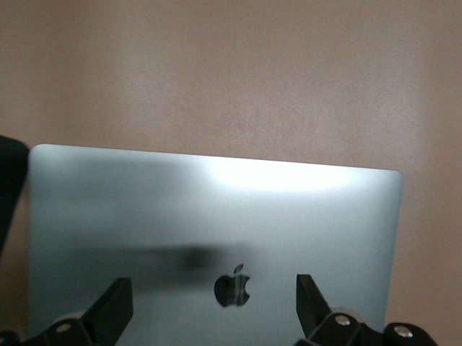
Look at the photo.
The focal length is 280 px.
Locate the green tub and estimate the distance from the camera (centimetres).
green tub not found
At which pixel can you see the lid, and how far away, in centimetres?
<213, 306>, 23.2 cm
